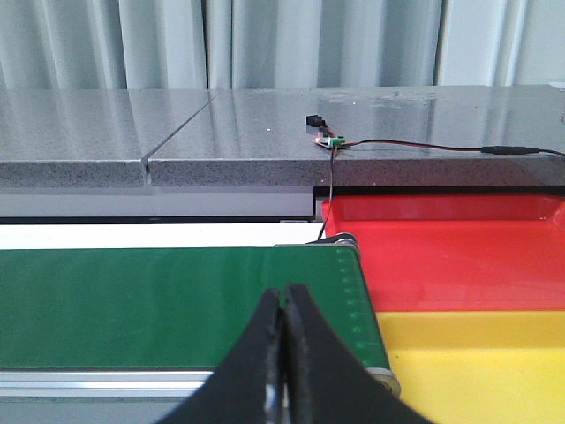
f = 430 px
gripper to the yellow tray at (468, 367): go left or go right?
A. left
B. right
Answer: B.
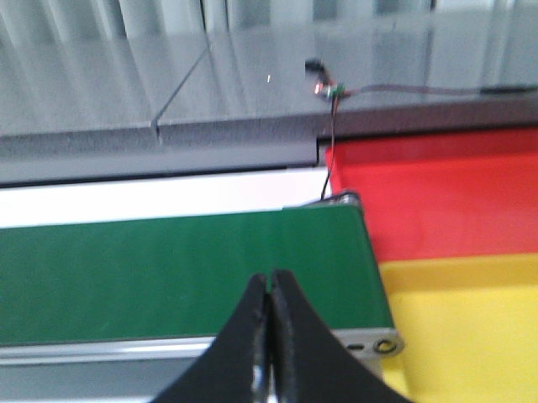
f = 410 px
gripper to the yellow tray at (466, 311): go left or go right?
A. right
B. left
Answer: A.
